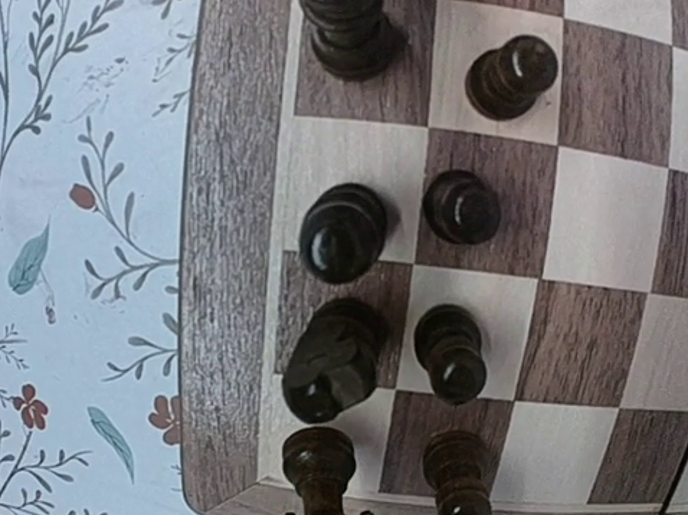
What is the depth value of the surface at (255,367)?
Answer:
11.6 cm
Distance from the surface at (255,367) to the surface at (467,357)?
Answer:
5.4 cm
am i right that the surface at (425,433) is further from camera than the surface at (467,357)
Answer:
Yes
farther from camera: the surface at (349,387) than the surface at (452,461)?
Answer:
No
does the surface at (259,474) exceed 5 cm in distance from the camera
Answer:
Yes
How far does the camera sit from the surface at (92,390)?
Answer:
15.0 cm
